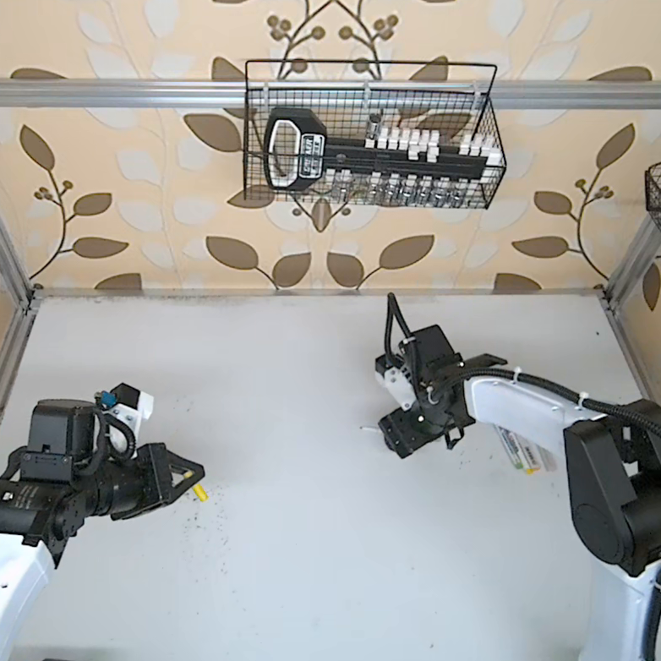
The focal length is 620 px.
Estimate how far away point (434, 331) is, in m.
0.837
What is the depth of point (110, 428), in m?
0.699
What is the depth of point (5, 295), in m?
1.251
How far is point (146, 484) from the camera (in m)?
0.674
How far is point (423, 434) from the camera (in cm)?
90.5
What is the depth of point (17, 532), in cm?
52.0
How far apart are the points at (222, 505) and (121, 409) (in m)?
0.310
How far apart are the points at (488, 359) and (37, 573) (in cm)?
54.5
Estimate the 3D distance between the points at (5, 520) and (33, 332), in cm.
73.9
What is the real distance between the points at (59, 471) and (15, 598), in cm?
13.2
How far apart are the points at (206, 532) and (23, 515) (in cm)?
43.1
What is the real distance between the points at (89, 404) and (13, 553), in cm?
16.3
